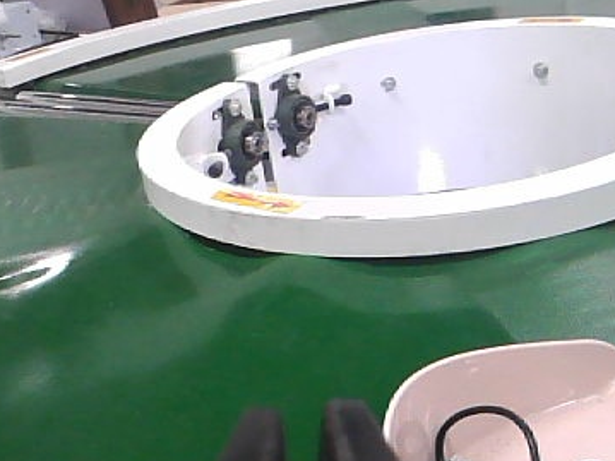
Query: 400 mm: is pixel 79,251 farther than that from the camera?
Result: Yes.
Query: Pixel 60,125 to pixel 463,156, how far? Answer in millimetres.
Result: ~549 mm.
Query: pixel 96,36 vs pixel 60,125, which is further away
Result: Pixel 96,36.
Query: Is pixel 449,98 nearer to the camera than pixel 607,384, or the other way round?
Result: Pixel 607,384.
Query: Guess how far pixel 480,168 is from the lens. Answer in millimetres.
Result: ~1165 mm.
